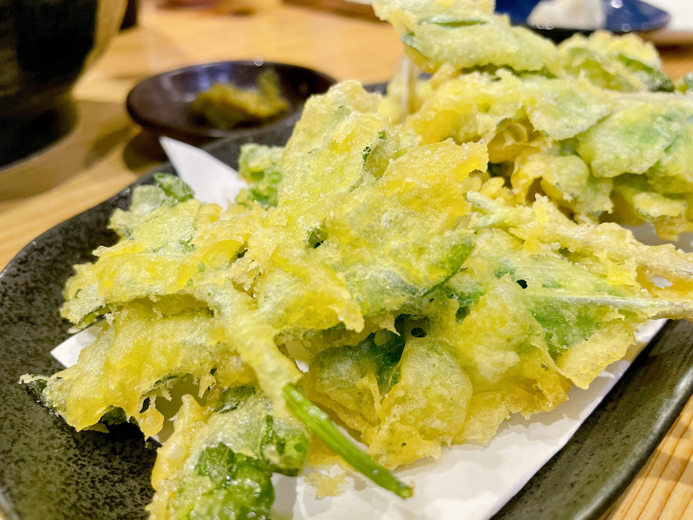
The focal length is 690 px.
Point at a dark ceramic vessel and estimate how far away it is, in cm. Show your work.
Pixel: (189, 82)
Edge pixels: (129, 109), (333, 82)
Size in the image = √((333 - 129)² + (109 - 82)²) = 206 px
Actual size ≈ 10.0 cm
Distance from the camera = focal length · actual size / size in the image = 690 · 10.0 / 206 = 33.5 cm
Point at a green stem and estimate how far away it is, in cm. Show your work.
Pixel: (342, 443)
Edge pixels: (284, 392), (407, 497)
Size in the image = √((407 - 284)² + (497 - 392)²) = 162 px
Actual size ≈ 3.3 cm
Distance from the camera = focal length · actual size / size in the image = 690 · 3.3 / 162 = 14.1 cm
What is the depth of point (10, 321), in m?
0.19
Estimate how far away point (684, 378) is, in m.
0.17
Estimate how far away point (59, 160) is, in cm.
31.1
